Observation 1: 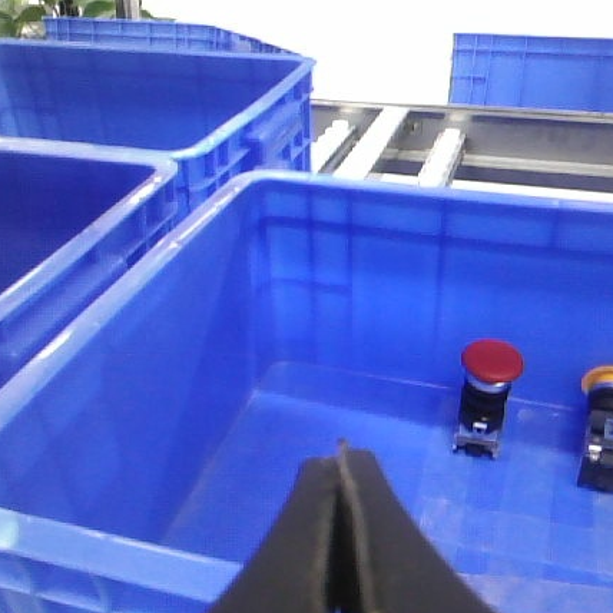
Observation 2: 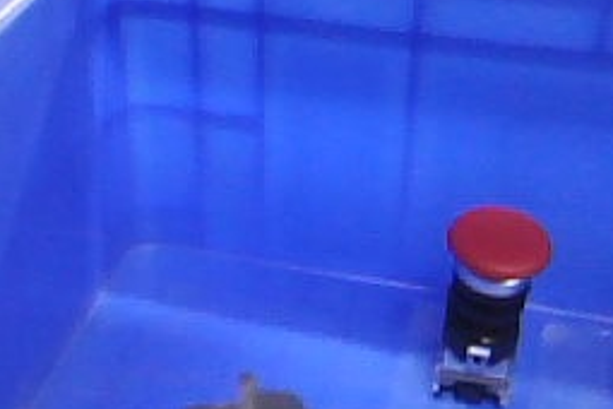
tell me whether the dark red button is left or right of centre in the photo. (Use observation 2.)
right
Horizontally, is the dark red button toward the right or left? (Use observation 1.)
right
